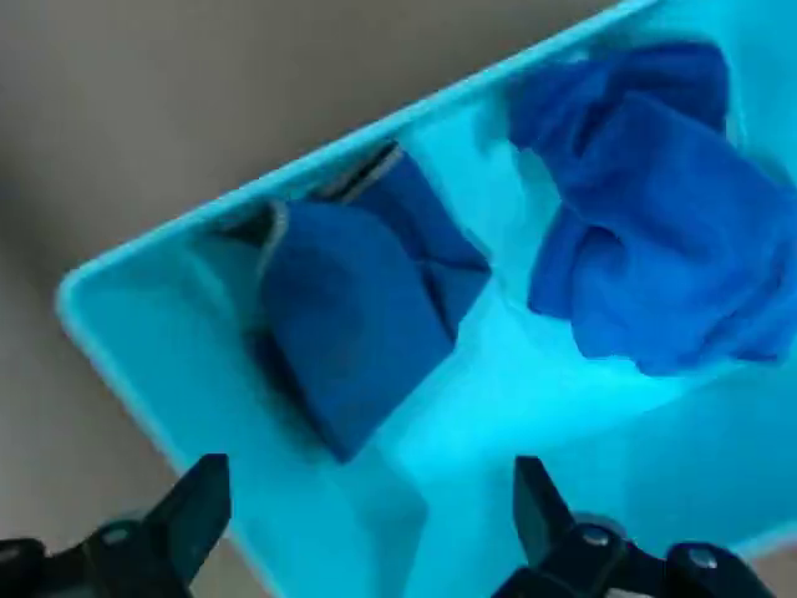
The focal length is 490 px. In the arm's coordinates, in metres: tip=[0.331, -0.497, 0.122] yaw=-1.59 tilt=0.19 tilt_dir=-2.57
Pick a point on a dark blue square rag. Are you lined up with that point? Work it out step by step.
Dark blue square rag: pixel (668, 258)
Going straight down, the gripper lands at: (368, 360)
Error right in the picture ≈ 0.132 m
Error up in the picture ≈ 0.053 m
Picture right, in the arm's axes = (cos(yaw), sin(yaw)) = (cos(-1.59), sin(-1.59)) = (-0.019, -1.000)
Picture up, in the arm's axes = (-sin(yaw), cos(yaw)) = (1.000, -0.019)
Move = error right * picture right + error up * picture up = 0.132 * (-0.019, -1.000) + 0.053 * (1.000, -0.019) = (0.050, -0.133) m
Target = tip + move = (0.331, -0.497) + (0.050, -0.133) = (0.381, -0.630) m
Length of the move = sqrt(0.050^2 + (-0.133)^2) = 0.142 m
Lined up (within 0.02 m)? 0.142 >= 0.02, so no
